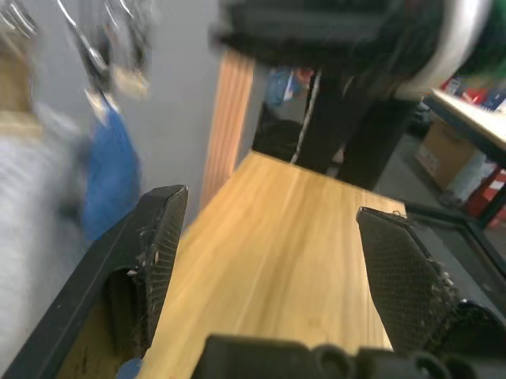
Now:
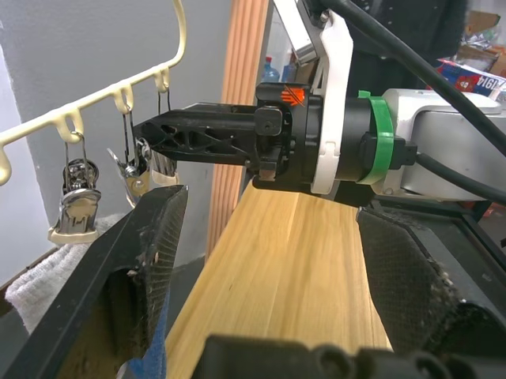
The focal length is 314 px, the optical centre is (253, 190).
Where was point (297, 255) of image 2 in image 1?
[292, 227]
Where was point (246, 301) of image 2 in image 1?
[231, 266]
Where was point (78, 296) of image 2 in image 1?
on the gripper
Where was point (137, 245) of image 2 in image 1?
on the gripper
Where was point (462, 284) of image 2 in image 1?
on the gripper
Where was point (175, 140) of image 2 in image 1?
moved
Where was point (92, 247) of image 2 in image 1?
on the gripper
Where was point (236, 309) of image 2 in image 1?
[220, 273]
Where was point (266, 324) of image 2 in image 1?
[251, 292]
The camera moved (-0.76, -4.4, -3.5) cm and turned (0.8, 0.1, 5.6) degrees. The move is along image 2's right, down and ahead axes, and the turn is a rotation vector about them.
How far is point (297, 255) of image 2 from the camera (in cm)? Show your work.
Match in image 1: (292, 227)
Lens distortion: small
With the camera's turn undone = (292, 227) rotated by (-0.8, -0.1, -5.6) degrees = (295, 227)
Parallax in y = 227 - 255 = -28 px
Pixels from centre = 227 - 190 = 37 px
Depth = (focal length * move down - pixels from centre * move ahead) / parallax = (314 * (-4.4) - 37 * (-3.5)) / (-28) = (-1381.6 - (-129.5)) / (-28) = -1252.1 / (-28) = 44.7 cm
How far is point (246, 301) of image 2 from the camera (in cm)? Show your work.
Match in image 1: (231, 266)
Lens distortion: small
With the camera's turn undone = (231, 266) rotated by (-0.8, -0.1, -5.6) degrees = (238, 272)
Parallax in y = 272 - 301 = -29 px
Pixels from centre = 272 - 190 = 82 px
Depth = (focal length * move down - pixels from centre * move ahead) / parallax = (314 * (-4.4) - 82 * (-3.5)) / (-29) = (-1381.6 - (-287)) / (-29) = -1094.6 / (-29) = 37.7 cm
